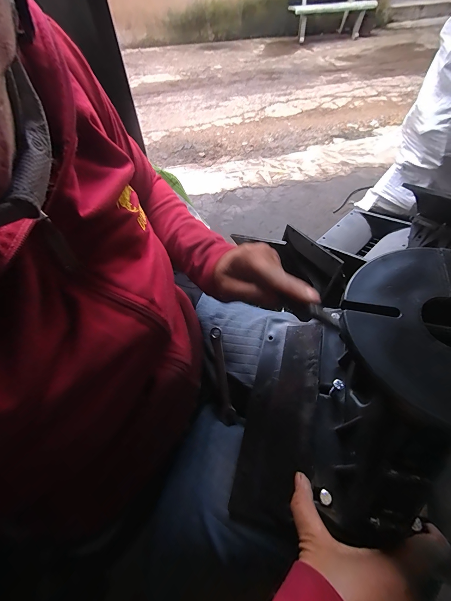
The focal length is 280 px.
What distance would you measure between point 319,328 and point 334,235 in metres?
0.67

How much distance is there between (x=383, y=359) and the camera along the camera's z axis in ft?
0.48

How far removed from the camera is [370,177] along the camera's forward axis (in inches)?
58.75

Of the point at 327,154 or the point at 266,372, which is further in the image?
the point at 327,154

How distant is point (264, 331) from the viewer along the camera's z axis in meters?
0.41

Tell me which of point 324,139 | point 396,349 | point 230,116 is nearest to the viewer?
point 396,349

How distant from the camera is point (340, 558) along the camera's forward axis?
188 mm

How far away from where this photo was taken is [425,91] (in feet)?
3.44

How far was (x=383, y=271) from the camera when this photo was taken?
17.9 centimetres

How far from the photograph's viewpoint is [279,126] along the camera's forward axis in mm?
2334

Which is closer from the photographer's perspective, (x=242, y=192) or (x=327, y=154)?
(x=242, y=192)

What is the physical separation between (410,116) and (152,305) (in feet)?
4.49

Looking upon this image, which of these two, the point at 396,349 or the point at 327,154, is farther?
the point at 327,154

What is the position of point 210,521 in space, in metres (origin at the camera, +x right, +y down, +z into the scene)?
(-0.016, 0.233, 0.293)

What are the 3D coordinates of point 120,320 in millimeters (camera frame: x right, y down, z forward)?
(-81, 16, 214)

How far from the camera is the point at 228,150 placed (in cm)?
202.5

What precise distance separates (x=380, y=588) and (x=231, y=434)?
0.683ft

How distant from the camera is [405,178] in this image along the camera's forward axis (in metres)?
1.17

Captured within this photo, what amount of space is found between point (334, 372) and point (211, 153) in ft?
6.91

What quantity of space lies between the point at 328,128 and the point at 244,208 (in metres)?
1.41

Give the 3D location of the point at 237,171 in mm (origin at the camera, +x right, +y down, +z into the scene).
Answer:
(70, -765, 1647)

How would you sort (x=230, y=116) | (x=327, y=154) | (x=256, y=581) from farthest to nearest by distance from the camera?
(x=230, y=116)
(x=327, y=154)
(x=256, y=581)
